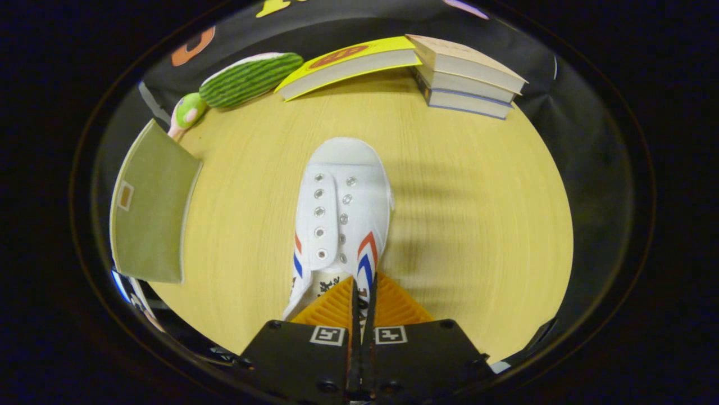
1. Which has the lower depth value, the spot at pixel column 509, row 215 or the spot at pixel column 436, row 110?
The spot at pixel column 509, row 215
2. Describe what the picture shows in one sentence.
A fisheye view shows a gripper with orange fingers at a white sneaker with red and blue stripes on a light wooden surface, with books, a green striped object and other items around the edge.
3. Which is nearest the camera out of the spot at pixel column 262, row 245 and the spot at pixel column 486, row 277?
The spot at pixel column 486, row 277
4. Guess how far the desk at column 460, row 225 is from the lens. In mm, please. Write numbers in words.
One hundred eighty-two millimetres
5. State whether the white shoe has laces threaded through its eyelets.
No, it's unlaced
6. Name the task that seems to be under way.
Gripping or handling a white shoe
